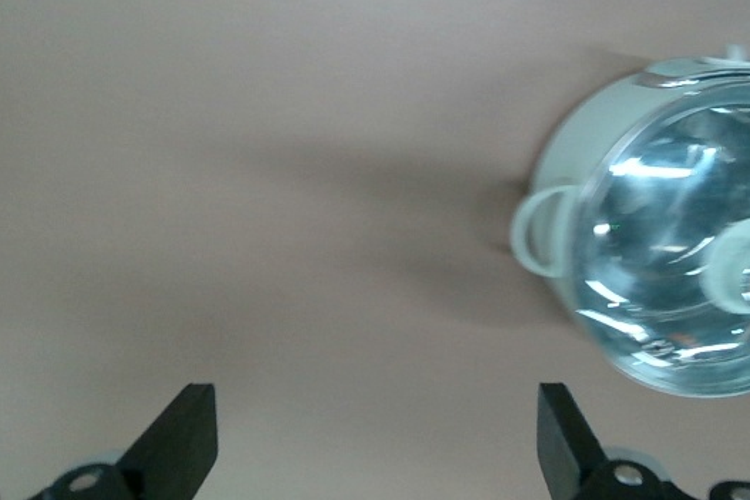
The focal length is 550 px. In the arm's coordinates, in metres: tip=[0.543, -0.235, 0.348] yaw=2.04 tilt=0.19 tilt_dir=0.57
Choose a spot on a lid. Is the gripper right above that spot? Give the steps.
Lid: pixel (716, 255)
Where the gripper would land: (393, 147)
Offset right in the picture ≈ 0.214 m
Offset up in the picture ≈ -0.042 m
Picture right, in the arm's axes = (cos(yaw), sin(yaw)) = (cos(2.04), sin(2.04)) = (-0.452, 0.892)
Picture up, in the arm's axes = (-sin(yaw), cos(yaw)) = (-0.892, -0.452)
Move = offset right × picture right + offset up × picture up = 0.214 × (-0.452, 0.892) + (-0.042) × (-0.892, -0.452) = (-0.059, 0.210) m
Target = tip + move = (0.543, -0.235) + (-0.059, 0.210) = (0.484, -0.025) m
Length of the move = √((-0.059)² + 0.210²) = 0.218 m
Lined up (within 0.02 m)? 0.218 ≥ 0.02, so no
